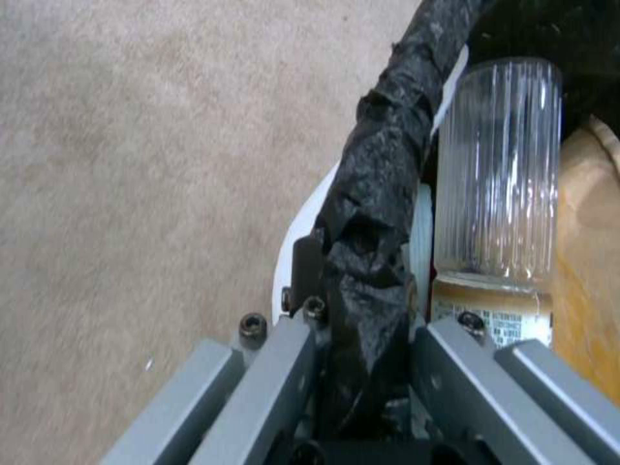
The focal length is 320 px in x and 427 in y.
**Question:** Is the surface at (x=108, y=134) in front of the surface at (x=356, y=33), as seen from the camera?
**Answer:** Yes.

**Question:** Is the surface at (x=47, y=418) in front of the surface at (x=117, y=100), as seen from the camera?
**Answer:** Yes.

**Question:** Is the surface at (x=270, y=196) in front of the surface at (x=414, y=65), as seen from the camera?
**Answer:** No.

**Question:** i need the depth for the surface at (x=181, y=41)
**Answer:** Estimated at 22.5 inches.

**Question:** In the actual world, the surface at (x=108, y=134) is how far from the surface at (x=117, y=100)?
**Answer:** Approximately 2.0 inches.

